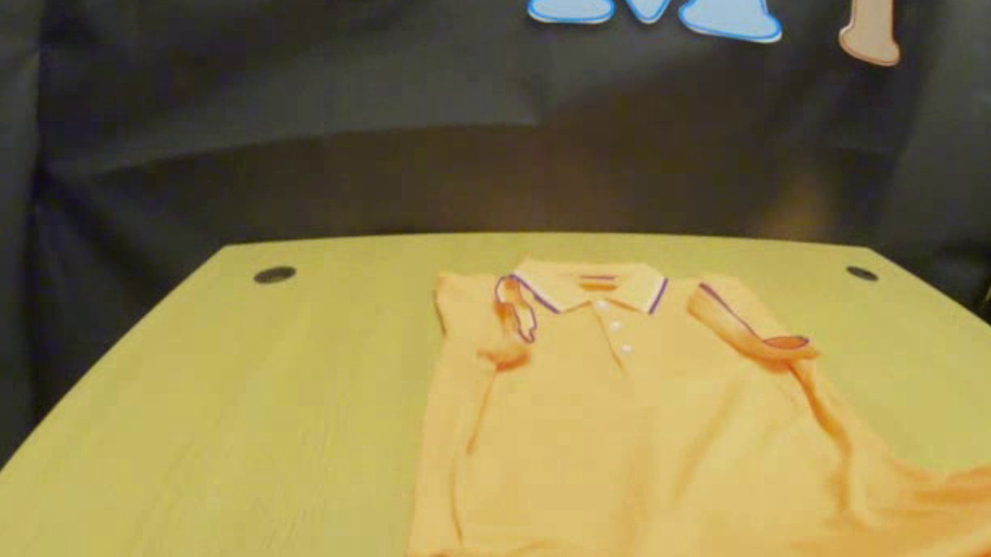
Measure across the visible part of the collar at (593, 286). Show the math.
Actual size ≈ 15.9 cm
Edge pixels: (525, 284), (664, 290)
Size in the image = √((664 − 525)² + (290 − 284)²) = 139 px
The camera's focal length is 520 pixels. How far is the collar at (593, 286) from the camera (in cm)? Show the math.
Distance from the camera = focal length × actual size ÷ size in the image = 520 × 15.9 ÷ 139 = 59.5 cm
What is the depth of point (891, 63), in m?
0.540
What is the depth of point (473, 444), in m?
0.348
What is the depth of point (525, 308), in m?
0.521
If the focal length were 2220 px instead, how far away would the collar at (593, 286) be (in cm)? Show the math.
Distance from the camera = focal length × actual size ÷ size in the image = 2220 × 15.9 ÷ 139 = 253.9 cm
